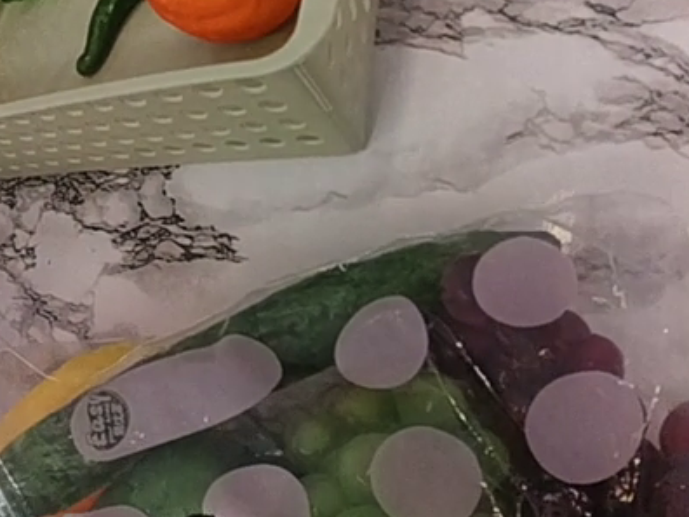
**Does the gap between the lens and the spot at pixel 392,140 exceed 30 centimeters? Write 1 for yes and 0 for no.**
0

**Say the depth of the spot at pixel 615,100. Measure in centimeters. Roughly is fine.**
It's roughly 20 centimeters from the lens.

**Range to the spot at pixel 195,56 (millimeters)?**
It's roughly 269 millimeters from the lens.

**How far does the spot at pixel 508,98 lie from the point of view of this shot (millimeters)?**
Approximately 218 millimeters.

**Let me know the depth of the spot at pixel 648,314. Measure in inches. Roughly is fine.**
Depth: 7 inches.

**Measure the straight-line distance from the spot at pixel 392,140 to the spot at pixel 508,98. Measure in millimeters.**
My estimate is 48 millimeters.

